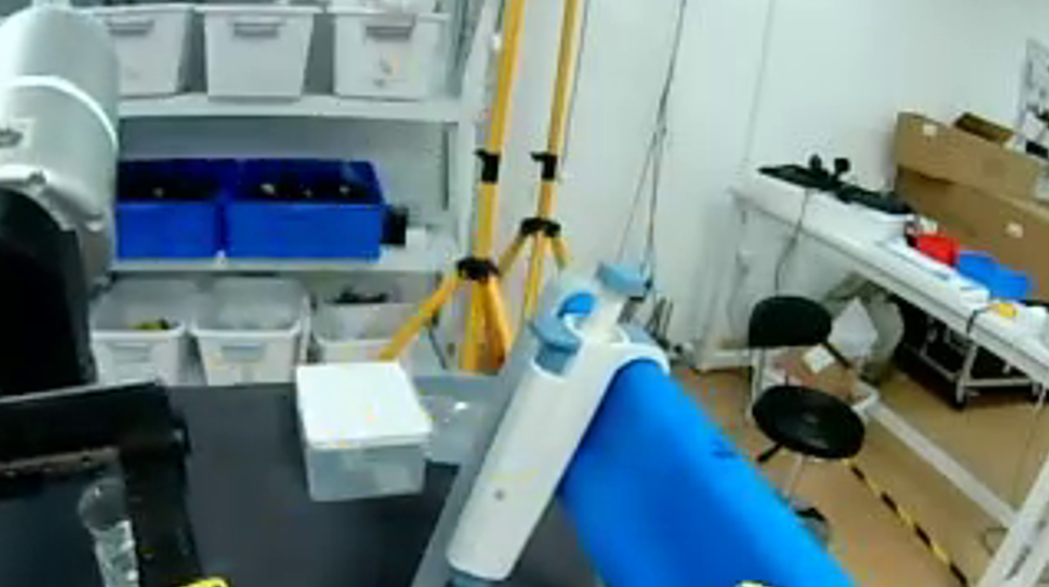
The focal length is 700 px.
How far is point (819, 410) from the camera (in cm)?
170.9
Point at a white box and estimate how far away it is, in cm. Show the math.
Pixel: (357, 410)
Opposite edges: (303, 435), (431, 423)
Span in the image = sqrt((431 - 303)^2 + (435 - 423)^2) = 129 px
Actual span ≈ 10.8 cm
Distance from the camera = focal length * actual span / span in the image = 700 * 10.8 / 129 = 58.6 cm
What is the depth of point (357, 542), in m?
0.532
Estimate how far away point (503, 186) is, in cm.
239.8
